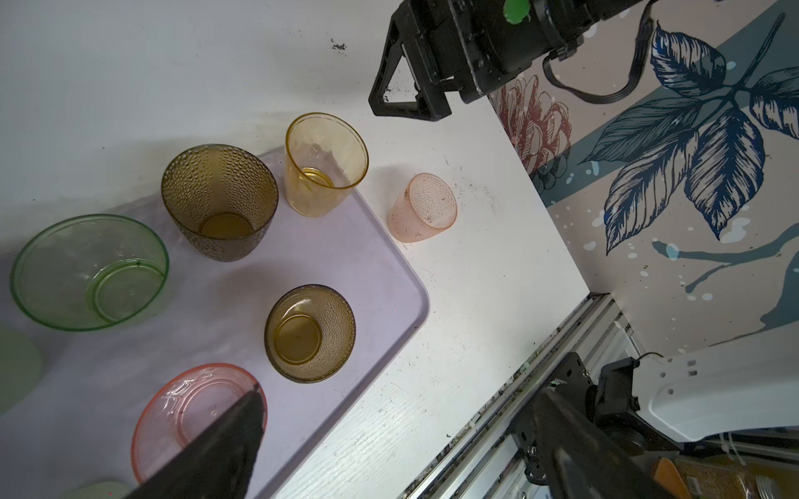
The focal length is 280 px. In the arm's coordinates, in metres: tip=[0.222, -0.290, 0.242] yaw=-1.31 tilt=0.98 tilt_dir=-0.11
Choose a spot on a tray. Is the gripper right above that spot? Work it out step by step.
Tray: pixel (68, 430)
Going straight down, the gripper lands at: (285, 388)
Error right in the image ≈ -0.148 m
Error up in the image ≈ -0.023 m
Image right, in the arm's axes = (cos(yaw), sin(yaw)) = (cos(-1.31), sin(-1.31)) = (0.258, -0.966)
Image up, in the arm's axes = (-sin(yaw), cos(yaw)) = (0.966, 0.258)
Move = error right × image right + error up × image up = -0.148 × (0.258, -0.966) + (-0.023) × (0.966, 0.258) = (-0.060, 0.137) m
Goal = tip + move = (0.222, -0.290) + (-0.060, 0.137) = (0.162, -0.153) m
Distance to move = √((-0.060)² + 0.137²) = 0.150 m
Lined up (within 0.02 m)? 0.150 ≥ 0.02, so no
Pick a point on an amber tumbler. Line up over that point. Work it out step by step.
Amber tumbler: pixel (323, 134)
Going straight down, the gripper lands at: (285, 388)
Error right in the image ≈ -0.006 m (as if seen from straight overhead; perspective puts the point's pixel right of the landing spot)
Error up in the image ≈ 0.240 m
Image right, in the arm's axes = (cos(yaw), sin(yaw)) = (cos(-1.31), sin(-1.31)) = (0.258, -0.966)
Image up, in the arm's axes = (-sin(yaw), cos(yaw)) = (0.966, 0.258)
Move = error right × image right + error up × image up = -0.006 × (0.258, -0.966) + 0.240 × (0.966, 0.258) = (0.230, 0.068) m
Goal = tip + move = (0.222, -0.290) + (0.230, 0.068) = (0.452, -0.222) m
Distance to move = √(0.230² + 0.068²) = 0.240 m
Lined up before the move (within 0.02 m)? 0.240 ≥ 0.02, so no
